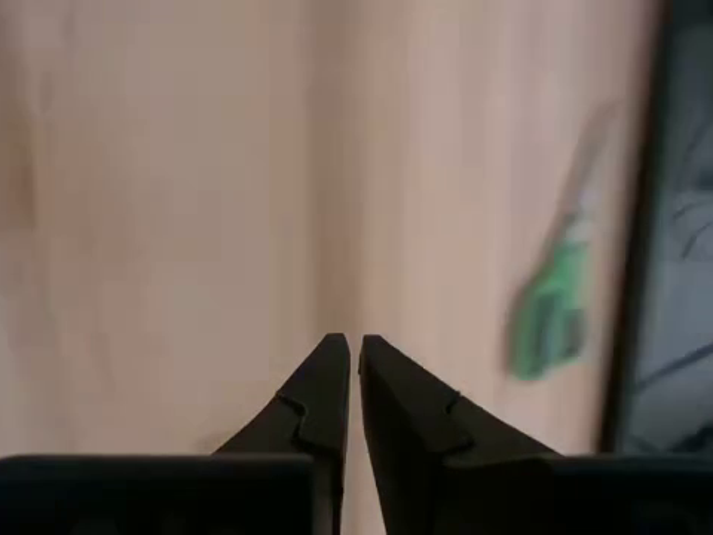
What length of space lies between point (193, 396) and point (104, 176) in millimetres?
98

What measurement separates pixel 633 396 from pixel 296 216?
13.84 inches

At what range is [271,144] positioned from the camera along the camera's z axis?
0.20 metres

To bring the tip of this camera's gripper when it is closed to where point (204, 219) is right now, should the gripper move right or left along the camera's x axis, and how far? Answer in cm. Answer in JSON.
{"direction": "left", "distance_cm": 6.2}

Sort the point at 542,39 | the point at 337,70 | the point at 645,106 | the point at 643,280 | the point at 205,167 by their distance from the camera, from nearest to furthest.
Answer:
the point at 205,167 → the point at 337,70 → the point at 542,39 → the point at 645,106 → the point at 643,280

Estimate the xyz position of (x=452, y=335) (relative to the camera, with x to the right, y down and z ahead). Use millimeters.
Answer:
(56, 40, 291)

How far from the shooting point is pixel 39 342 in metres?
0.16

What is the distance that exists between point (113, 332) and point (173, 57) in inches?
4.16

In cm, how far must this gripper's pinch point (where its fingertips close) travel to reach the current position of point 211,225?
10.8

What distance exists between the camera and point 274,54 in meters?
0.19

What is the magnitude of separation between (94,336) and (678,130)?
398mm

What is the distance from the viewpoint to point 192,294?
0.634 feet

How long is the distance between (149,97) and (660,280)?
0.40m

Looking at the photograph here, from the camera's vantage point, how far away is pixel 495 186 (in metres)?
0.29

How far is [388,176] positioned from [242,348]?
108mm

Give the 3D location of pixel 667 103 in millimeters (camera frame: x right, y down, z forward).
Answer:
(215, -114, 355)

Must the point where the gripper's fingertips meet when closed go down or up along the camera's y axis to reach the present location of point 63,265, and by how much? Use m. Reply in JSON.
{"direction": "up", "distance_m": 0.020}

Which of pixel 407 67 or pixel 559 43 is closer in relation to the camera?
pixel 407 67

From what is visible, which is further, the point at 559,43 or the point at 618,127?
the point at 618,127

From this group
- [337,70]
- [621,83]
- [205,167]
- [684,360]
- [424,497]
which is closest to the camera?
[424,497]

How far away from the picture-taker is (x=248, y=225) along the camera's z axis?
0.20 meters

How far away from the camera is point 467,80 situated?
257 mm

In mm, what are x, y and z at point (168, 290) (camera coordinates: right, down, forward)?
(-75, 9, 187)

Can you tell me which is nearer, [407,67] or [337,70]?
[337,70]

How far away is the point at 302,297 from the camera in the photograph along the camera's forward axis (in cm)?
22.4

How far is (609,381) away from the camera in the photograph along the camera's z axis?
0.42m

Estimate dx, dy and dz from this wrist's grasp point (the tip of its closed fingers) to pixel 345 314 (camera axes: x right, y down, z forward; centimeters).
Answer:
(-0.6, 0.4, 13.2)
